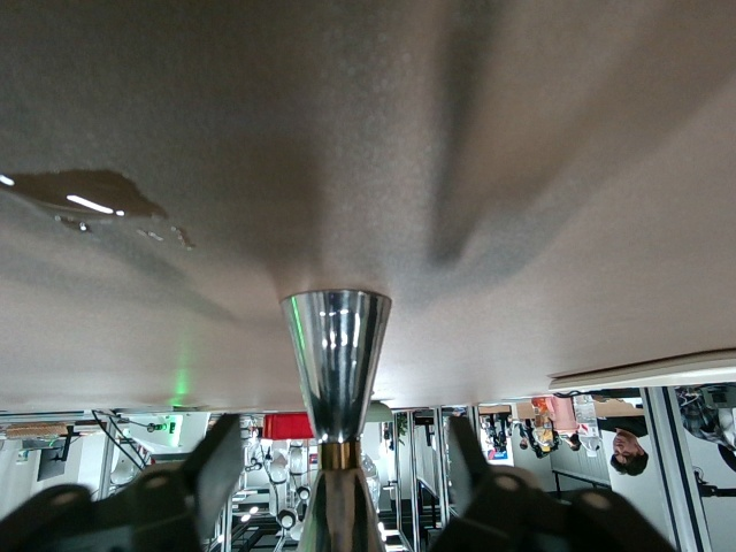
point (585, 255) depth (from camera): 12.4 cm
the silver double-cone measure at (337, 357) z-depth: 15.0 cm
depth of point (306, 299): 15.0 cm
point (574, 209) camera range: 9.5 cm
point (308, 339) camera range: 15.2 cm
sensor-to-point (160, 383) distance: 45.4 cm
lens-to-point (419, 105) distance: 6.2 cm
